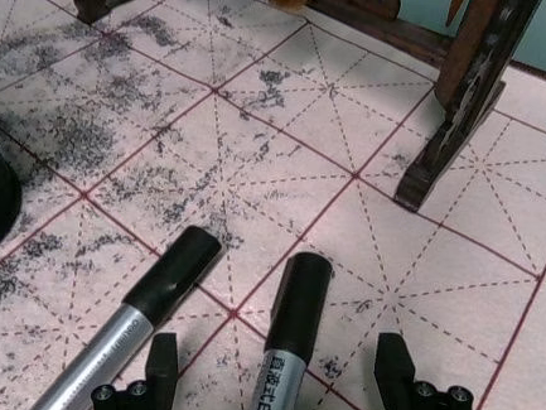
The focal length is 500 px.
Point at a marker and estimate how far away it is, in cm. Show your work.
Location: (305, 276)
Edges: (264, 348), (309, 359)
Size in pixels = sqrt((309 - 264)**2 + (359 - 348)**2) = 46 px
Actual size ~ 1.8 cm
Depth = focal length * actual size / size in pixels = 500 * 1.8 / 46 = 19.6 cm
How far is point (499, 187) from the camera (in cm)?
26.2
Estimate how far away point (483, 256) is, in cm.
23.5
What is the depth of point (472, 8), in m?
0.21
